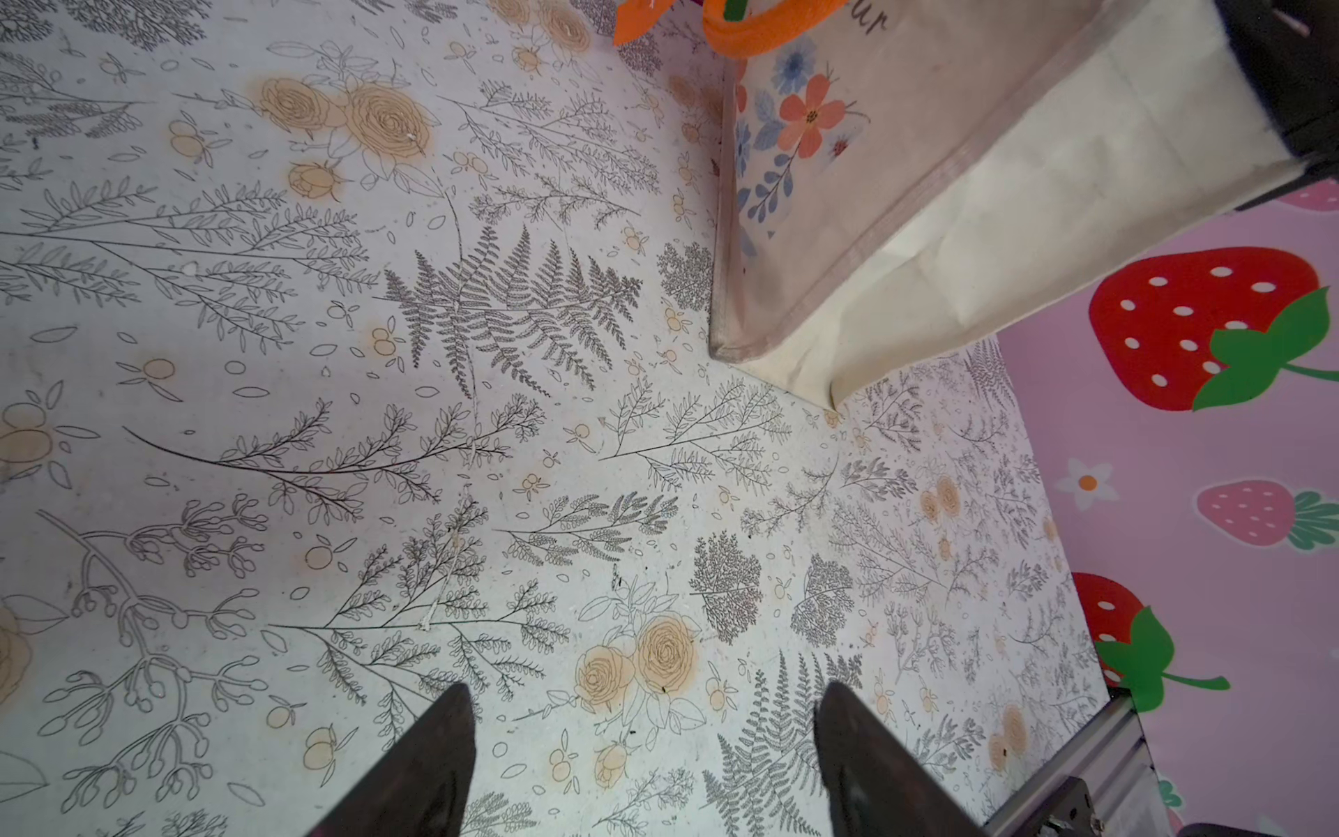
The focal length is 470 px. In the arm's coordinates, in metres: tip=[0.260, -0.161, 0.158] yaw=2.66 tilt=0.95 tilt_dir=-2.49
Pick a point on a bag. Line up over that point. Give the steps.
Bag: pixel (969, 149)
Spot straight below the gripper: (487, 656)
Gap right in the picture ≈ 0.151 m
Gap up in the picture ≈ 0.204 m
Picture right, in the arm's axes = (cos(yaw), sin(yaw)) = (cos(2.66), sin(2.66)) = (-0.886, 0.463)
Picture up, in the arm's axes = (-sin(yaw), cos(yaw)) = (-0.463, -0.886)
Move = gap right × picture right + gap up × picture up = 0.151 × (-0.886, 0.463) + 0.204 × (-0.463, -0.886) = (-0.228, -0.111) m
New position = tip + move = (0.260, -0.161) + (-0.228, -0.111) = (0.032, -0.272) m
Length of the move = √((-0.228)² + (-0.111)²) = 0.254 m
Lined up already (within 0.02 m)? 0.254 ≥ 0.02, so no
